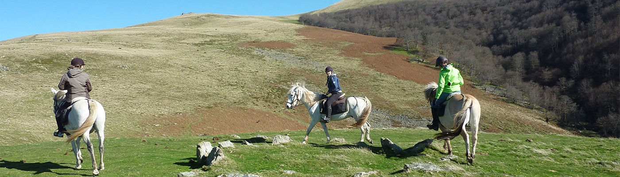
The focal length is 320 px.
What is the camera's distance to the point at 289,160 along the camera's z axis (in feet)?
33.6

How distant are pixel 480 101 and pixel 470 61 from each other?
28.5 m

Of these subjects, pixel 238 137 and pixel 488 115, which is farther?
pixel 488 115

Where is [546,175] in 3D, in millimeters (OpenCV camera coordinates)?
(6365, 2344, 8609)

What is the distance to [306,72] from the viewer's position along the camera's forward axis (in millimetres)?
57688

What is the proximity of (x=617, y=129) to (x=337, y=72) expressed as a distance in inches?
1733

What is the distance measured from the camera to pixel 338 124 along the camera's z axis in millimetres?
36406

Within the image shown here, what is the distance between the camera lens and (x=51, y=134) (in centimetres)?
2311

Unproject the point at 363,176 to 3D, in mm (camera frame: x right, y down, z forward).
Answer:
(1378, 2263, 8188)

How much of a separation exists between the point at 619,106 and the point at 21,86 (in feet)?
303

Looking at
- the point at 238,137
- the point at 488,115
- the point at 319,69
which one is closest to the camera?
the point at 238,137

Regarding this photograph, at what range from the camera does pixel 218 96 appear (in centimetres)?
3981

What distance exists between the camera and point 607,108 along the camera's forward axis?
60688 millimetres

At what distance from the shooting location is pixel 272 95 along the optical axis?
4438 centimetres

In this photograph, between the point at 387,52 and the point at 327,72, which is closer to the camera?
the point at 327,72

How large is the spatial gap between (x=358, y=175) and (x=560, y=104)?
63.6m

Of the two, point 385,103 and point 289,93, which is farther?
point 385,103

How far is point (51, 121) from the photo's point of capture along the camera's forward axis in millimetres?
25641

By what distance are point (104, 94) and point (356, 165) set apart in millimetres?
33695

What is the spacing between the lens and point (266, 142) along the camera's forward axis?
15.3m

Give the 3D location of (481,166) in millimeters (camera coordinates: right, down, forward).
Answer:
(5089, 2318, 9477)

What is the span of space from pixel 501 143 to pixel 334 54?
193ft

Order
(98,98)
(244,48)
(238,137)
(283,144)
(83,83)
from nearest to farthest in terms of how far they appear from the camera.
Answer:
(83,83)
(283,144)
(238,137)
(98,98)
(244,48)
